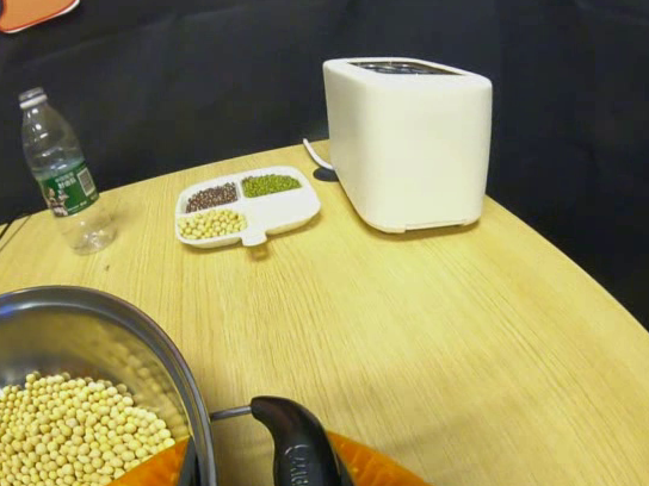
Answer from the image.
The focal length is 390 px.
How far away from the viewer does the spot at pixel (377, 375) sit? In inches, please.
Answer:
~8.6 inches
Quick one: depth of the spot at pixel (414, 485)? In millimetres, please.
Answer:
~89 millimetres
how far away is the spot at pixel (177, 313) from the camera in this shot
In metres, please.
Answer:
~0.281 metres
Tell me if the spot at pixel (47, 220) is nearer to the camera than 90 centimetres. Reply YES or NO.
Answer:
YES
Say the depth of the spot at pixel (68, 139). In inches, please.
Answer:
~12.6 inches
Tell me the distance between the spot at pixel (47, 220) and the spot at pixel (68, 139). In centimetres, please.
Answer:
~24.7 centimetres
